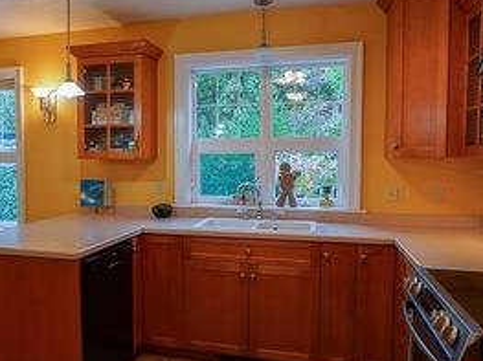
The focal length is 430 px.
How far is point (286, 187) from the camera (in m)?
3.28
